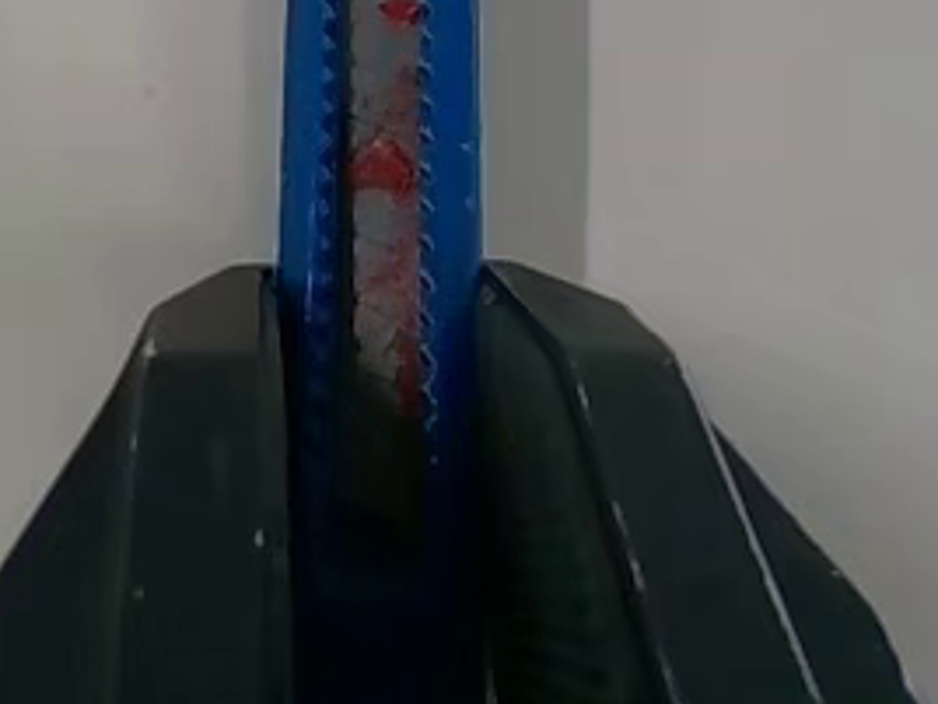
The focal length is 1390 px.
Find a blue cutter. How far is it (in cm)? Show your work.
Pixel: (376, 82)
Opposite edges: (285, 122), (478, 122)
Size in the image = 478 − 285 = 193 px
Physical size ≈ 1.4 cm
Distance = focal length × physical size / size in the image = 1390 × 1.4 / 193 = 10.1 cm
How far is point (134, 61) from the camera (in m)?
0.111
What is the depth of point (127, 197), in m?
0.106
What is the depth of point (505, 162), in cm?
10.2
